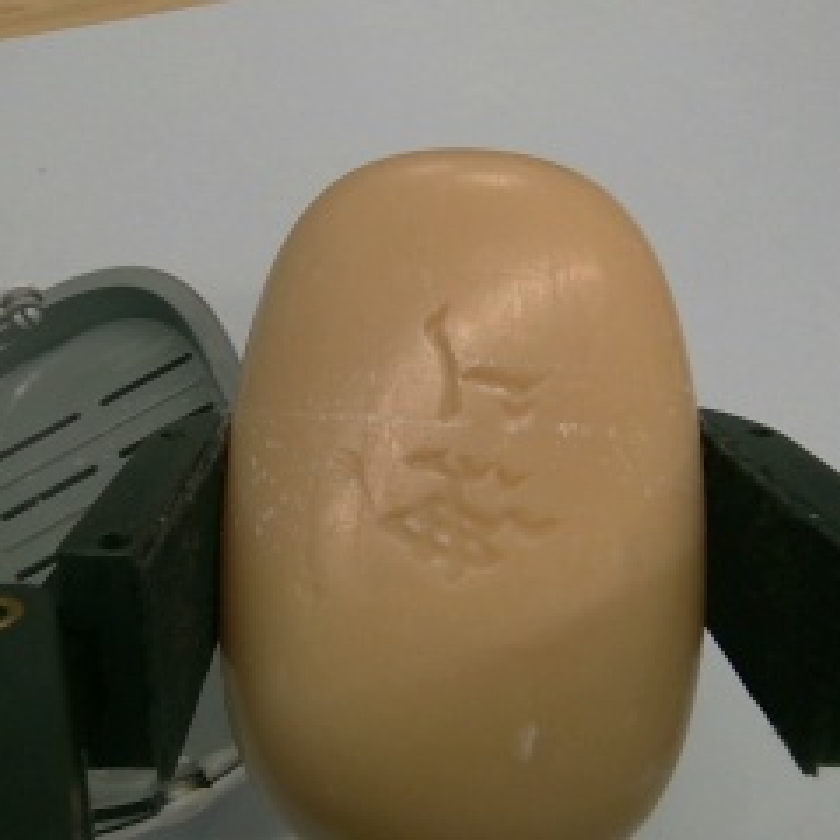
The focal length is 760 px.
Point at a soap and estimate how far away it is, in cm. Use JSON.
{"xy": [463, 558], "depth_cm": 7.6}
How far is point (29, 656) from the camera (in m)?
0.06
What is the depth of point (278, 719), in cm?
7.7
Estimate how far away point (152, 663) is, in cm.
6.8
